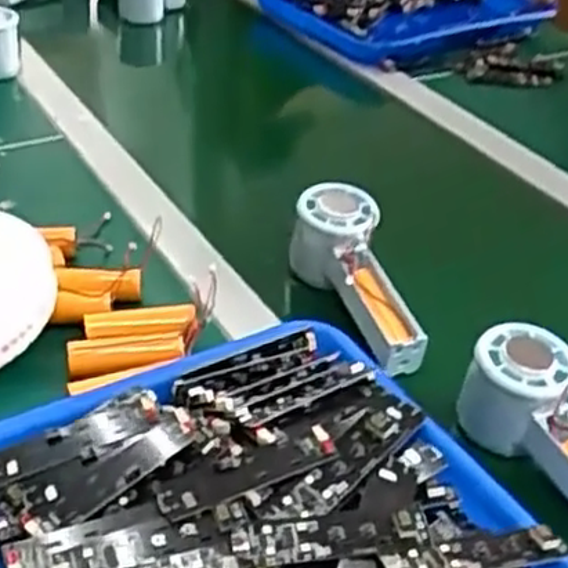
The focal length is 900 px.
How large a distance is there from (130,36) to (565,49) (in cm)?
54.8

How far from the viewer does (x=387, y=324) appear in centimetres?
58.5

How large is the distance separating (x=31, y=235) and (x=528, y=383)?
326mm

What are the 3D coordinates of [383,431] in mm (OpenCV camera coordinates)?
(52, 77, 470)

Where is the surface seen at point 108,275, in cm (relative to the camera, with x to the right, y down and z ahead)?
(-12.1, -0.6, 61.4)

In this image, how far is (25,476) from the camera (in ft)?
1.502

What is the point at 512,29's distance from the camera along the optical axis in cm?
108.1

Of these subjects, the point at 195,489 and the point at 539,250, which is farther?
the point at 539,250

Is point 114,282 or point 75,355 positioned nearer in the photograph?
point 75,355

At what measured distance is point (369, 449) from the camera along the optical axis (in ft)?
1.514

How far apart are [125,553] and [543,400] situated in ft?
0.800

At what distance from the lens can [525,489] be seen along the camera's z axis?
21.72 inches

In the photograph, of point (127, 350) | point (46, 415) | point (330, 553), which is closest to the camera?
point (330, 553)

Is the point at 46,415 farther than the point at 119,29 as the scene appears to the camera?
No

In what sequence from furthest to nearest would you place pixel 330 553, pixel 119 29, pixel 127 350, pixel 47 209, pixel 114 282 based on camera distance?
pixel 119 29
pixel 47 209
pixel 114 282
pixel 127 350
pixel 330 553

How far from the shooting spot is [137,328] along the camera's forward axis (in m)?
0.568

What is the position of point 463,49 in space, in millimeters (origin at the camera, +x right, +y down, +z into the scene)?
(210, -275, 1056)

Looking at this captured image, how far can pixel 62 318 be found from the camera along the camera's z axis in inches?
23.25

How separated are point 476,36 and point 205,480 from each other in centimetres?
76.6

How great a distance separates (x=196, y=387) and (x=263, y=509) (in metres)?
0.103

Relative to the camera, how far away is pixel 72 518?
1.398 ft

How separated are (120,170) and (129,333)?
31.1cm

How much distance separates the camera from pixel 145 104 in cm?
117.3
